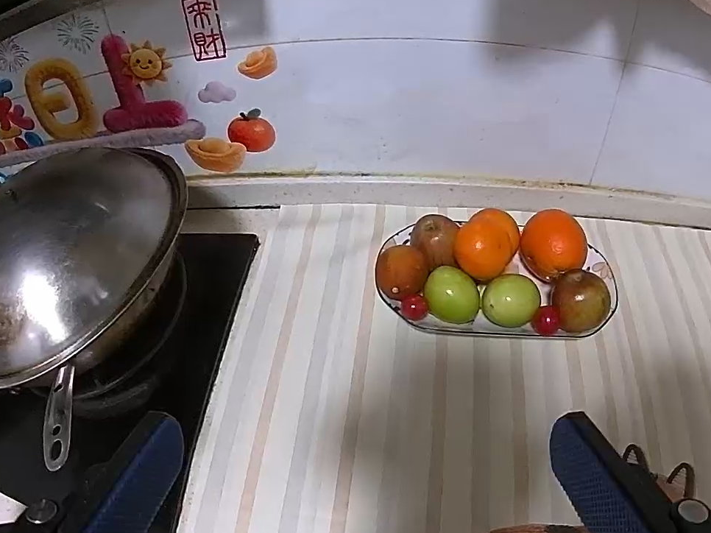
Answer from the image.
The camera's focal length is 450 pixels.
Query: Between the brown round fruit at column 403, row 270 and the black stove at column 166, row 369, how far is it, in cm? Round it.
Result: 28 cm.
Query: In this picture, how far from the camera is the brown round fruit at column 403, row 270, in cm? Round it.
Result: 45 cm.
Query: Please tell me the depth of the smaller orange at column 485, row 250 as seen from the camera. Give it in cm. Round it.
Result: 43 cm.
